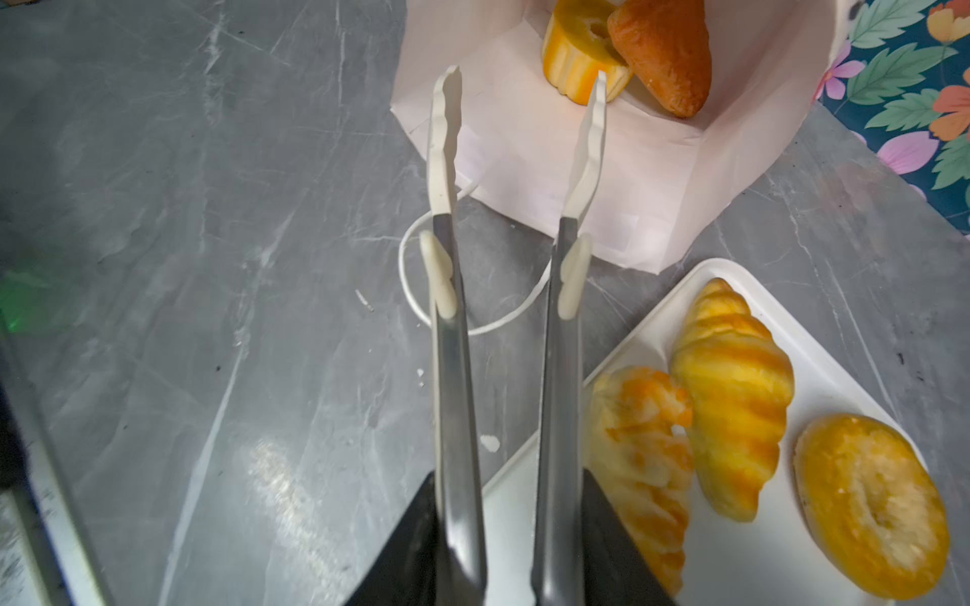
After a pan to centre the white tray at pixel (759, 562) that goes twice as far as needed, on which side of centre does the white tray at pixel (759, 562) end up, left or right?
left

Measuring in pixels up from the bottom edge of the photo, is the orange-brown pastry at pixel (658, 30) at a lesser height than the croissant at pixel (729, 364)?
no

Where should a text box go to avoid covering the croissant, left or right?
left

